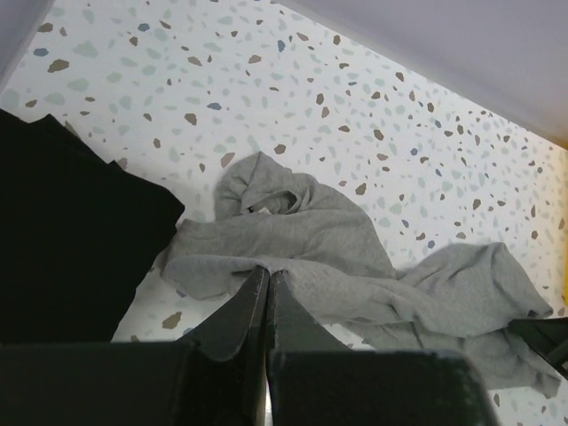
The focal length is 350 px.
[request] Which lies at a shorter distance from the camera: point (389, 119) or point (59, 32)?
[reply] Point (59, 32)
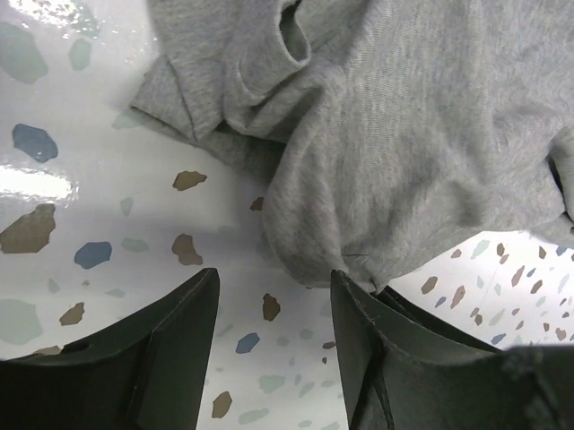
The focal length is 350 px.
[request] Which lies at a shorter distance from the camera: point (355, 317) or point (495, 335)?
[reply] Point (355, 317)
